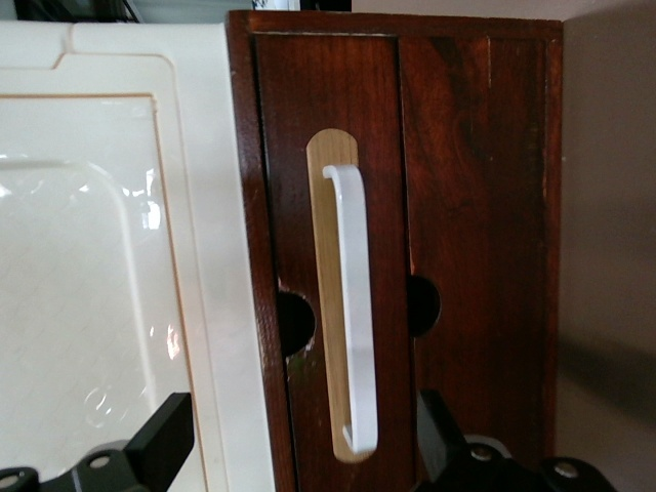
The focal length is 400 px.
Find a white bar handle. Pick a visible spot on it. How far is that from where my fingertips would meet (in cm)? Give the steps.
Where the fingertips would meet: at (301, 378), depth ≈ 16.3 cm
White bar handle: at (361, 435), depth ≈ 22.1 cm
Forward = object depth - fingertip depth = 22.1 - 16.3 = 5.8 cm
Right of the fingertips ≈ 2.9 cm
Down from the fingertips ≈ 5.0 cm
Total distance = sqrt(forward^2 + right^2 + down^2) = sqrt(5.8^2 + 2.9^2 + 5.0^2) = 8.2 cm
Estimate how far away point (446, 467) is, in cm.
10.0
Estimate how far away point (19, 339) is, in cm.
20.7
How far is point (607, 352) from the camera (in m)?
0.236
